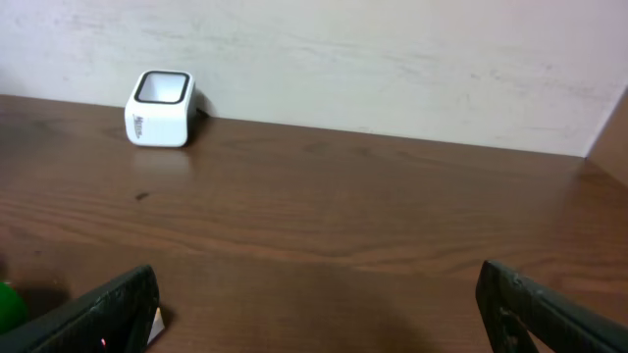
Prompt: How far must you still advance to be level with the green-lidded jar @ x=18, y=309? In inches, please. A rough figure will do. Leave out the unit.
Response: 3

